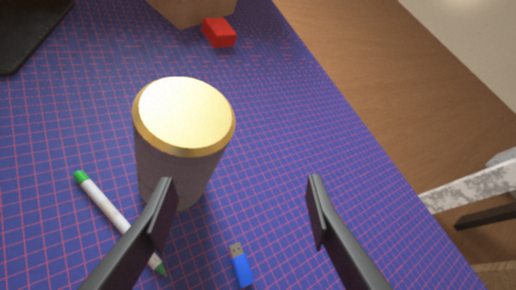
> What's the sideways correction so the jaws line up with the pen at (112, 213), in centimetres? A rough figure will do. Spell it out.
left by twelve centimetres
> Quick one: fingertip distance to the phone at (27, 29), in centimetres? A rough figure will do. Spell it out.
thirty-three centimetres
> Robot hand: nearer to the block at (218, 32) or to the can at (180, 135)?
the can
> How far in front of the end effector tip, along its axis, is the pen at (112, 213), in centimetres? A rough figure will do. Spell it out.
three centimetres
> How far must the fingertips go to be at pixel (339, 209), in centimetres? A rough figure will do. Spell it out.
twenty-two centimetres
> Does aligning the hand with pixel (90, 138) involve moving right? Write 1 for yes and 0 for no.
0
> Is pixel (64, 80) on the gripper's right or left side?
left
> Along the approach axis only, how far from the fingertips to pixel (64, 80), in centimetres? A rough figure will do. Spell it out.
sixteen centimetres
